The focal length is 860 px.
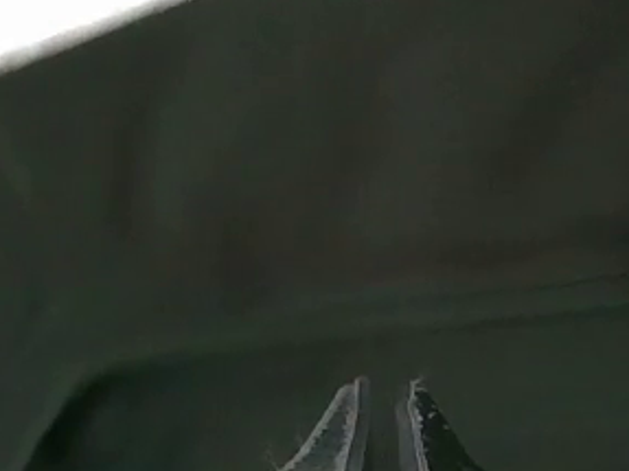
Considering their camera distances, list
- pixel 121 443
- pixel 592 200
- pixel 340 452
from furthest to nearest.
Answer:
pixel 121 443 → pixel 592 200 → pixel 340 452

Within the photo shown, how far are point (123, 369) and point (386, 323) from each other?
10.3 cm

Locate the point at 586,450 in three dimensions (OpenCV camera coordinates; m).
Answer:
(0.069, 0.054, 0.208)

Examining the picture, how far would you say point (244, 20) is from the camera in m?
0.258

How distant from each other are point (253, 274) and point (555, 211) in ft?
0.314

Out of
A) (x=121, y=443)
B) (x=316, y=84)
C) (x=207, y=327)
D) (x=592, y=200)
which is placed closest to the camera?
(x=592, y=200)

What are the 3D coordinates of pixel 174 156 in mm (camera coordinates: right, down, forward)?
(-43, -24, 277)

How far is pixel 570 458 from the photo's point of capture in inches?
8.28

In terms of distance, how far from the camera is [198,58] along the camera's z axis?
10.55 inches

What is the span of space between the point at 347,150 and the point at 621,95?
0.250 ft

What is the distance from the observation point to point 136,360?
0.290m

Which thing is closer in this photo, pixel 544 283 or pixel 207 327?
pixel 544 283

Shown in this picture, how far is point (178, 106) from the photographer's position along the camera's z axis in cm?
27.4

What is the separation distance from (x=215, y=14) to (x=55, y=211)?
0.092m

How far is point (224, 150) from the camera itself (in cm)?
26.4

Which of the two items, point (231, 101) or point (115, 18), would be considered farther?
point (115, 18)

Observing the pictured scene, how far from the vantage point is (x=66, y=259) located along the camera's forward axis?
0.302 meters

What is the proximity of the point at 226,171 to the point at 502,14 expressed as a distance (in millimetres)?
96

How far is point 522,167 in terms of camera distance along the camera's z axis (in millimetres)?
213

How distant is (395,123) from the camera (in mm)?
232

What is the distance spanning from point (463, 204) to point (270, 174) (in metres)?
0.062

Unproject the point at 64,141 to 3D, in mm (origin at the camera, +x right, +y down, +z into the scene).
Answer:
(-83, -31, 298)
